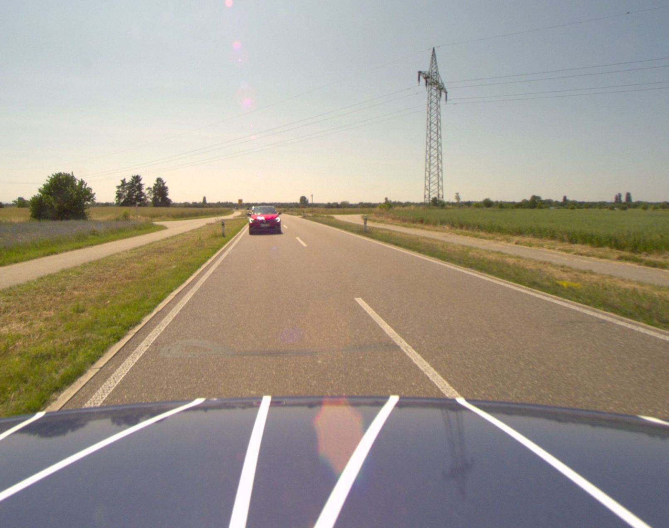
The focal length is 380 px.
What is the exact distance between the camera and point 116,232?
840 inches

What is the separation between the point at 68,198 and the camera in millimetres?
43478

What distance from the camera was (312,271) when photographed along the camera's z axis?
9.55m

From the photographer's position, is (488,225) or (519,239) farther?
(488,225)

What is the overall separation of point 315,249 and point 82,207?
148ft

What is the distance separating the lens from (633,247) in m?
14.3

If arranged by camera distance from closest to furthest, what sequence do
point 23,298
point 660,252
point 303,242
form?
point 23,298 < point 660,252 < point 303,242

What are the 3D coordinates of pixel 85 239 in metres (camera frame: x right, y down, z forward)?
(-12.63, -1.09, 17.20)

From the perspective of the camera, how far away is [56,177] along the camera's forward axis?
4322 centimetres

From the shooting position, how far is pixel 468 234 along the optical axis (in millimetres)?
20476

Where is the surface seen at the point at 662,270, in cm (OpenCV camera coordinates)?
(810, 3, 1133)

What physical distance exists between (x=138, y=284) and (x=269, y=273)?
9.99 feet

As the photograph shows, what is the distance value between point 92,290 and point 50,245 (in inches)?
391

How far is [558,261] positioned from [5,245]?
61.6 feet

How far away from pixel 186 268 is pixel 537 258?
35.8 ft

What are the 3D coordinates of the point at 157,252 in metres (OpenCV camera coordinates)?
(-6.92, -0.38, 13.80)

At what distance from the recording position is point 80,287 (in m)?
7.41

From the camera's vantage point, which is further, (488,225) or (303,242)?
(488,225)

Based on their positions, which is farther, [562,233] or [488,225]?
[488,225]

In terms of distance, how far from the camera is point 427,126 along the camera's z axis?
64815 millimetres

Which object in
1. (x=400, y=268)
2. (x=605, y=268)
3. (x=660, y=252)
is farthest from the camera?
(x=660, y=252)

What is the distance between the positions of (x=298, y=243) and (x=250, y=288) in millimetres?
8719

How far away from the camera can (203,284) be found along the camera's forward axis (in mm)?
8107
